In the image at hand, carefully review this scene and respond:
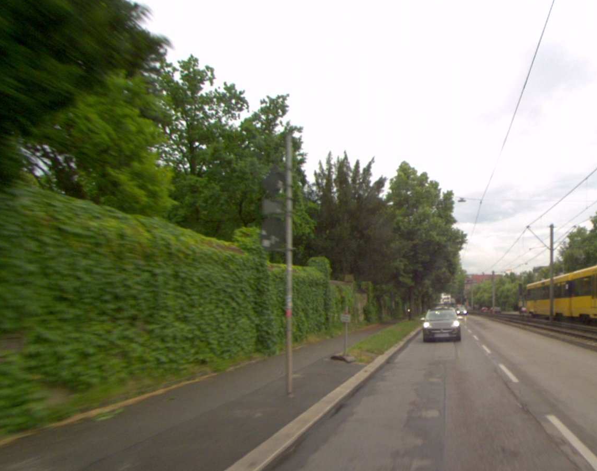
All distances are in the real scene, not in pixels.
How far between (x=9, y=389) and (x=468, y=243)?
35785 millimetres

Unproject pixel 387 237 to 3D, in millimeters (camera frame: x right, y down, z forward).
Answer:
(6429, 47, 33645)

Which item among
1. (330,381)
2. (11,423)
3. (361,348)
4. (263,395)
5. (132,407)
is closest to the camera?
(11,423)

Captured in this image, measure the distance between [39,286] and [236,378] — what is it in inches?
189

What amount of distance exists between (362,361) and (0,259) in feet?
28.9

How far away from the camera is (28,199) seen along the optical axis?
768cm

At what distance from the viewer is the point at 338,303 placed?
24815mm

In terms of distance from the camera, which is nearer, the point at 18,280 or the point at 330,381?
the point at 18,280

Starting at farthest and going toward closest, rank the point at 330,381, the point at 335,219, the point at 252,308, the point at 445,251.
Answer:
1. the point at 445,251
2. the point at 335,219
3. the point at 252,308
4. the point at 330,381

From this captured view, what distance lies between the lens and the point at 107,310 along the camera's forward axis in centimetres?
842

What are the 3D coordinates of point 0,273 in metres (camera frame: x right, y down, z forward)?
(-3.00, 0.48, 6.36)

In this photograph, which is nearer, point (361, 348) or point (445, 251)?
point (361, 348)

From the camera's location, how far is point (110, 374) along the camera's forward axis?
8308mm

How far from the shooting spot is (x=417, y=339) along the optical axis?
2274cm

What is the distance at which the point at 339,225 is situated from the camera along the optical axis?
3165cm

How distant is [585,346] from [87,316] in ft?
42.8

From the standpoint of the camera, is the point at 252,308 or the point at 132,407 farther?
the point at 252,308

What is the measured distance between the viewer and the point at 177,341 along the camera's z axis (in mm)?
10002

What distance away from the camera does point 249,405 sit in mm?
7998

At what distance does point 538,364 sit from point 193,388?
8.35 metres

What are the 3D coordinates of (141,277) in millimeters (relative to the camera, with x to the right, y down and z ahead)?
(-2437, 773, 9222)

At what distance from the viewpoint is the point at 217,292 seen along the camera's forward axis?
1169 centimetres

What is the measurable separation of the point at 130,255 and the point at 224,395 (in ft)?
9.09
